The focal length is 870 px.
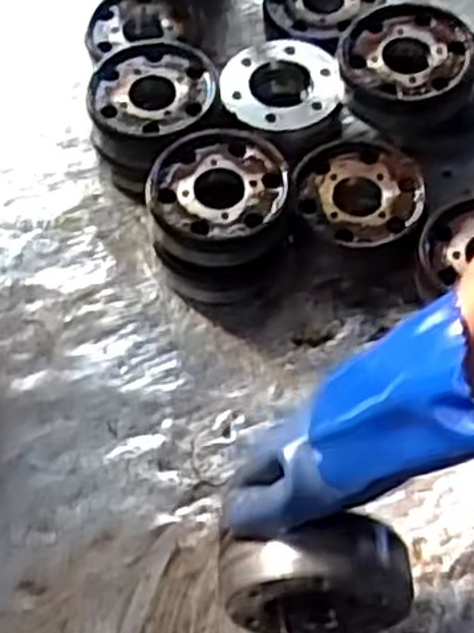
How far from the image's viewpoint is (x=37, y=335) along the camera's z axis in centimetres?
73.7

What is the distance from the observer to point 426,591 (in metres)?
0.628

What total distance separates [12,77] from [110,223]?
0.195 meters

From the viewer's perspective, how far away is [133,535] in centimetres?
65.4

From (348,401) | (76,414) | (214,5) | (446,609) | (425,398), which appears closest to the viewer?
(425,398)

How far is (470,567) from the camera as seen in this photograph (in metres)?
0.637

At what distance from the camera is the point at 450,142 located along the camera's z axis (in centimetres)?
82.1

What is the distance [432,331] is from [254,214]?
28.2 cm

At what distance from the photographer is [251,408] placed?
0.711 metres

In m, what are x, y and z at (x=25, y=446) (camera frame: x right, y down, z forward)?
(-0.172, 0.106, 0.691)

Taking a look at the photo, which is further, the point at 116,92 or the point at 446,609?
the point at 116,92

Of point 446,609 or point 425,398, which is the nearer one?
point 425,398

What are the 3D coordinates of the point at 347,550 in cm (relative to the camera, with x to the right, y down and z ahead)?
(6.6, 14.2, 52.9)

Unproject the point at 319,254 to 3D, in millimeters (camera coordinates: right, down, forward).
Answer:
(71, -54, 776)

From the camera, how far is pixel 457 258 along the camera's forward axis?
2.440 feet

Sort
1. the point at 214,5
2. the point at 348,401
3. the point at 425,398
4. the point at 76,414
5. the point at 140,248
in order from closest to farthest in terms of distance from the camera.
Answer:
1. the point at 425,398
2. the point at 348,401
3. the point at 76,414
4. the point at 140,248
5. the point at 214,5

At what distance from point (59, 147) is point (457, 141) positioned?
0.370m

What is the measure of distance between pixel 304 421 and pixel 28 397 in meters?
0.286

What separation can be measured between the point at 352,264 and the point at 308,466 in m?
0.303

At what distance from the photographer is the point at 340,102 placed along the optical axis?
805 millimetres

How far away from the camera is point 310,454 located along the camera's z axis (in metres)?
0.509

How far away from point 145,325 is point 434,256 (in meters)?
0.250
